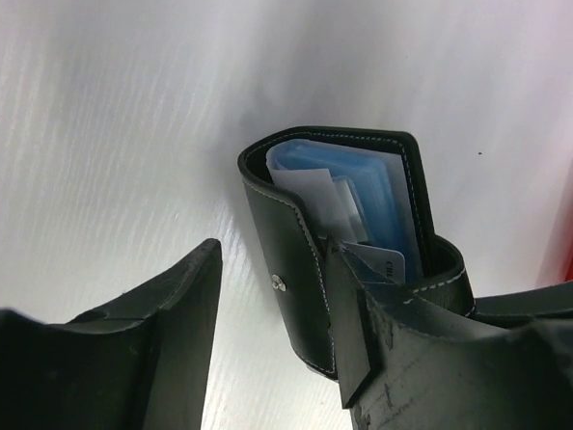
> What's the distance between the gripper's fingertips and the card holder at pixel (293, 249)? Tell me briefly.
The distance separating the card holder at pixel (293, 249) from the fingertips is 1.1 centimetres.
